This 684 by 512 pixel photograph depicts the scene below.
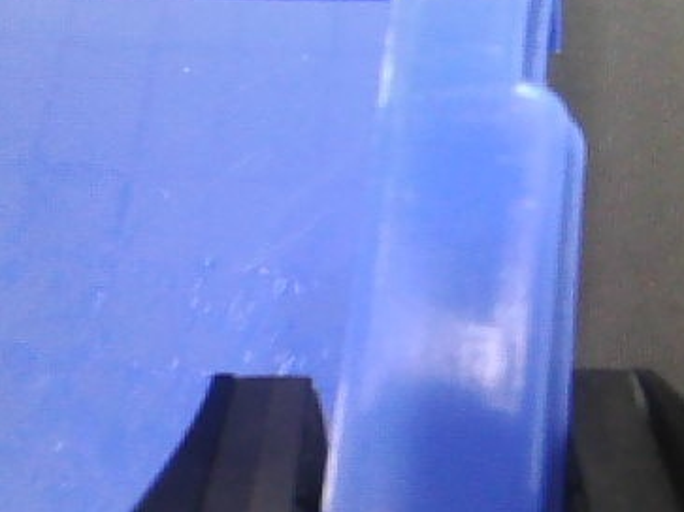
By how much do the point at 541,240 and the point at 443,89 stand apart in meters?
0.018

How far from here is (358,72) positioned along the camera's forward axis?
0.300 m

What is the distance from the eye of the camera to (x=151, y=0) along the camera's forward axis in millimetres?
312

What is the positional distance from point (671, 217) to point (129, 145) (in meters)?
0.274

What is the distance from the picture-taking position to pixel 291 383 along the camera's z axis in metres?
0.108

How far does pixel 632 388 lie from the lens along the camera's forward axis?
102mm

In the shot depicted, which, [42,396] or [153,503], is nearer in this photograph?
[153,503]

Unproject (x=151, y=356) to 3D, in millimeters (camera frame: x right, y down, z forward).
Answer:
(-56, 29, 285)

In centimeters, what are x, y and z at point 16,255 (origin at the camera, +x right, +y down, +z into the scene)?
(-10.1, -0.1, 30.4)

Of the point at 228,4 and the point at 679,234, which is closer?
the point at 228,4

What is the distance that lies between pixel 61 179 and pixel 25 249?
24 mm

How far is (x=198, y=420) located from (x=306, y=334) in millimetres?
178

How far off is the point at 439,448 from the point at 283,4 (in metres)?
0.238

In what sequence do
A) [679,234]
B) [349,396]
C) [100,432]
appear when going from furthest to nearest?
[679,234], [100,432], [349,396]

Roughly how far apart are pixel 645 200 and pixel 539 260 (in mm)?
386

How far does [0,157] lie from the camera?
313 millimetres

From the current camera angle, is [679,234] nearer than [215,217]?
No

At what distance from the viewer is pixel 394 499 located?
91mm

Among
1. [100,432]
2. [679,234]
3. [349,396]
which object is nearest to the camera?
[349,396]

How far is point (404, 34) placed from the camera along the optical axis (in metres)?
0.097

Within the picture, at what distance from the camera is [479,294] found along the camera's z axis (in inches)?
3.58

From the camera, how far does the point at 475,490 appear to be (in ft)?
0.301

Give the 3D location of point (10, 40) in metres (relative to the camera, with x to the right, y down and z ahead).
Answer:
(-0.111, -0.073, 0.322)
